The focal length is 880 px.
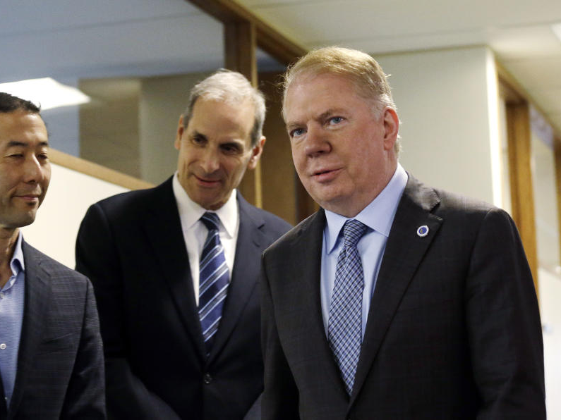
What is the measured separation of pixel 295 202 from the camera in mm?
5863

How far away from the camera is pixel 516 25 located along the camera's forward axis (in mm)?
5420

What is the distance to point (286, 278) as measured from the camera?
217cm

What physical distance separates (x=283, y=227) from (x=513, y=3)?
104 inches

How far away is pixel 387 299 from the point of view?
1.93 meters

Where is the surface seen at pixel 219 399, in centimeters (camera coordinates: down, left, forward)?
(56, 18, 260)

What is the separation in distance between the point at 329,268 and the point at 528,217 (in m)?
5.27

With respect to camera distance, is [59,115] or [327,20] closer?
[59,115]

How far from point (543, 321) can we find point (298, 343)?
6052mm

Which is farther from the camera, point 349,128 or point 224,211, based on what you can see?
point 224,211

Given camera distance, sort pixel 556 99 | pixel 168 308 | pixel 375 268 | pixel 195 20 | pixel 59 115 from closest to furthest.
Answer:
pixel 375 268
pixel 168 308
pixel 59 115
pixel 195 20
pixel 556 99

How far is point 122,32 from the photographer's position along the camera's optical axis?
402 centimetres

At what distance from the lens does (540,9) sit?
16.7 feet

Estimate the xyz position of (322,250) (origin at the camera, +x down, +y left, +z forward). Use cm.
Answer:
(10, -10, 216)

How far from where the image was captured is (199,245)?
2813mm

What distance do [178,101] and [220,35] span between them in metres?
0.77

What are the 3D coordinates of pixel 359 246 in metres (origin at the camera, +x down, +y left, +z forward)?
(0.09, -0.19, 2.08)

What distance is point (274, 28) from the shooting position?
211 inches

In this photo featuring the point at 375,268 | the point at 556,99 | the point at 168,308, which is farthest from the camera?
the point at 556,99

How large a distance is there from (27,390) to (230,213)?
3.34 ft

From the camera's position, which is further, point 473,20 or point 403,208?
point 473,20

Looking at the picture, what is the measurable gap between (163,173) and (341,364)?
2.46 metres

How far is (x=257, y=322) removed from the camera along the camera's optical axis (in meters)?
2.74
